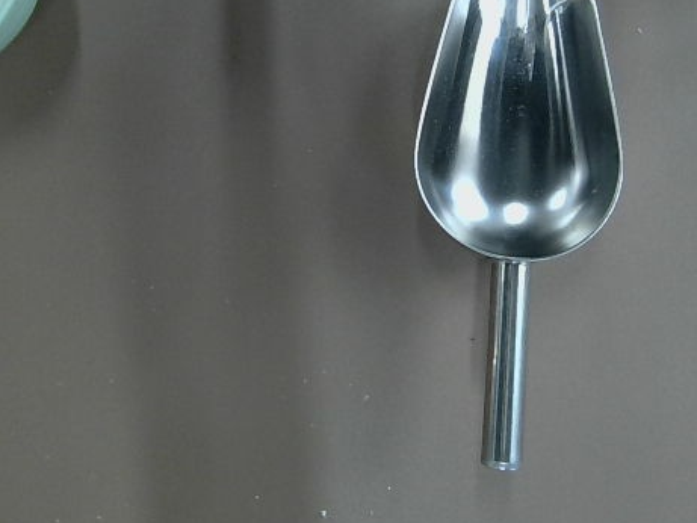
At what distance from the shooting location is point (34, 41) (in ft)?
1.217

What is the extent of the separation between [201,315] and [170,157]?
0.084 metres

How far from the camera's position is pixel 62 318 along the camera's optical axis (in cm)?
38.0

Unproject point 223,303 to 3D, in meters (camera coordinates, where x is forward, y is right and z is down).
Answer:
(0.374, -0.066, 0.022)

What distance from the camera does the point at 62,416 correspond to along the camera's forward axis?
1.257 feet

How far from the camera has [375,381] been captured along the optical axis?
37.2cm

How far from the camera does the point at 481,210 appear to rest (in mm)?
341

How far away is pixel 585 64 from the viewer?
1.078 feet

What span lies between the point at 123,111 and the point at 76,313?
110mm

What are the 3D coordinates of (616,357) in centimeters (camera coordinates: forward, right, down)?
(36.3, 14.0, 5.0)

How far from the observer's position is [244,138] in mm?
368

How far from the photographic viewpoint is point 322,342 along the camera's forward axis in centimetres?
37.2

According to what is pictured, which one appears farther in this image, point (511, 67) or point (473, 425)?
point (473, 425)

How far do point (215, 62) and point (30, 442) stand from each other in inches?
8.79

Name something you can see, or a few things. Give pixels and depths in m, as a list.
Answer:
- metal scoop (520,153): 0.339 m

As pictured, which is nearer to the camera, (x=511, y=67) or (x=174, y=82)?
(x=511, y=67)

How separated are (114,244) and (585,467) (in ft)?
0.901
